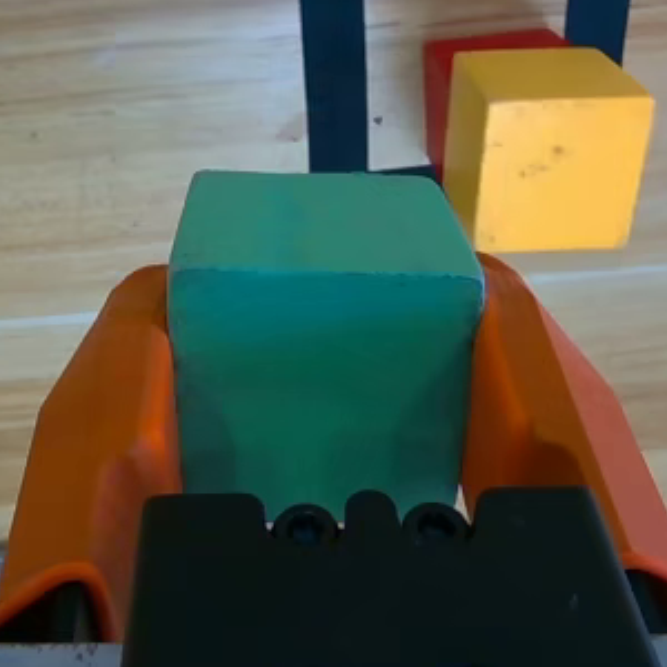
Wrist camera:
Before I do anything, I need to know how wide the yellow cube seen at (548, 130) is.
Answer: approx. 48 millimeters
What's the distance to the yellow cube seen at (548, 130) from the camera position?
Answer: approx. 203 millimeters
